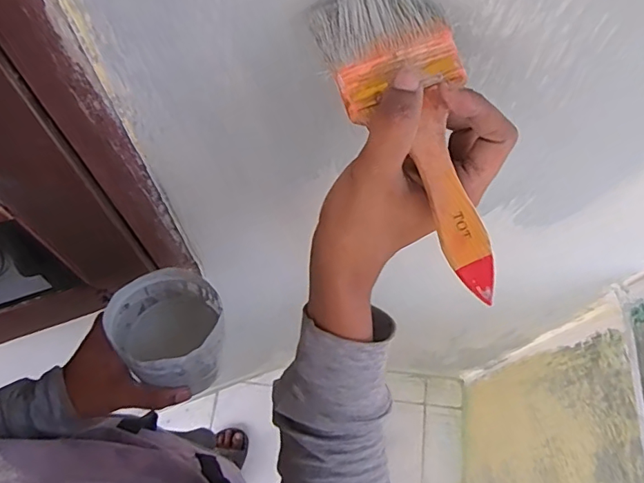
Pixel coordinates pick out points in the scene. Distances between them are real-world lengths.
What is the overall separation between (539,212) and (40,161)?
46.2 cm

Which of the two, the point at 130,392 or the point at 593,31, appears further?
the point at 130,392

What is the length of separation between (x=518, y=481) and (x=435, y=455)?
1.298 feet

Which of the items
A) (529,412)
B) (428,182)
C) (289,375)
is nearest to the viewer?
(428,182)

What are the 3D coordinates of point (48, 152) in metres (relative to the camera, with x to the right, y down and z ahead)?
(-0.195, -0.063, 0.354)

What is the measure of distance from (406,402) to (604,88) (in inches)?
48.51

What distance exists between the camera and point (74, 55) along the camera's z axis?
0.307 metres

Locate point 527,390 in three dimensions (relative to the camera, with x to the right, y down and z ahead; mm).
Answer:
(432, 313, 1045)

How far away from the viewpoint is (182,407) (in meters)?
1.407

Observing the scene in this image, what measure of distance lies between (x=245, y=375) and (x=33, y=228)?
1.047m

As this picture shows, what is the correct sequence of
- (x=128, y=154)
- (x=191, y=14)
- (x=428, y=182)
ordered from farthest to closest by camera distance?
(x=128, y=154)
(x=191, y=14)
(x=428, y=182)

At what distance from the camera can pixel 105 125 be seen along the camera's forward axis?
0.369 metres

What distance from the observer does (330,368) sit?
31.6 cm

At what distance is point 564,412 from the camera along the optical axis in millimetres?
895

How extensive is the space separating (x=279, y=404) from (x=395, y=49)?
0.776 ft

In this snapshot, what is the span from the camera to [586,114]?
1.247 ft

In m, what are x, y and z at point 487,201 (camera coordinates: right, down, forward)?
(0.173, -0.041, 0.518)

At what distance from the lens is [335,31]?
0.927 ft

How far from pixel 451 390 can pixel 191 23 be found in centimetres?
135.0

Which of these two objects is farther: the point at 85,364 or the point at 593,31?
the point at 85,364

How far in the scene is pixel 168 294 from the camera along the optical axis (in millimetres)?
467

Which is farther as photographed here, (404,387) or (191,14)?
(404,387)

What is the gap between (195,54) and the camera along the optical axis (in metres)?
0.329
